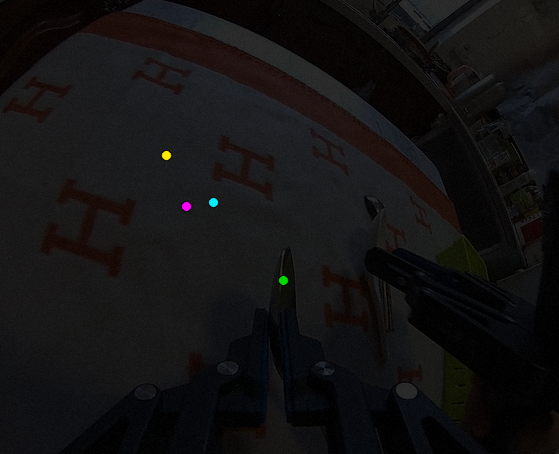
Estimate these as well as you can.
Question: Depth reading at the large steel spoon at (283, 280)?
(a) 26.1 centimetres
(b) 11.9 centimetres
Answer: b

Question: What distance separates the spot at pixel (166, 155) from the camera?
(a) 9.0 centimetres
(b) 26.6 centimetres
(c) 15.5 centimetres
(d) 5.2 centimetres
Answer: c

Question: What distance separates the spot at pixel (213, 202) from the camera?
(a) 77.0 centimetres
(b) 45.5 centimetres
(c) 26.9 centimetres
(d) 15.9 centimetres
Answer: d

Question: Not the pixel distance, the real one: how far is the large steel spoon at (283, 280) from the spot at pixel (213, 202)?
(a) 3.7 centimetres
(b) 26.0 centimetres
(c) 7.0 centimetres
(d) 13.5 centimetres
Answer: c

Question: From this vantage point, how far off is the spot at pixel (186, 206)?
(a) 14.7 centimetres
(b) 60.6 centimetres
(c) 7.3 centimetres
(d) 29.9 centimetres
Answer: a

